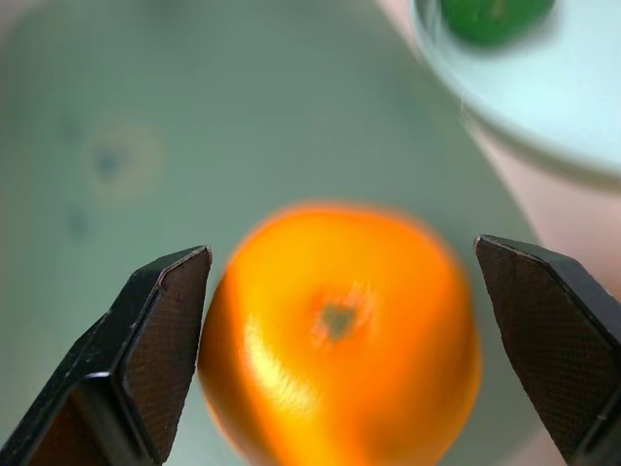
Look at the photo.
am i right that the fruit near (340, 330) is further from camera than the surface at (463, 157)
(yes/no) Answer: No.
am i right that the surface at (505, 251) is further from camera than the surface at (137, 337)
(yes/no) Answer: Yes.
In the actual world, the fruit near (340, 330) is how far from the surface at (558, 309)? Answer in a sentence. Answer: They're about 4 cm apart.
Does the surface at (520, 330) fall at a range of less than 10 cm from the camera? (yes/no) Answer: Yes.
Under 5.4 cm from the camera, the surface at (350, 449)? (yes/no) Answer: No.
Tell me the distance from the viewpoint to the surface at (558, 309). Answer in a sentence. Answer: The surface at (558, 309) sits about 7 cm away.
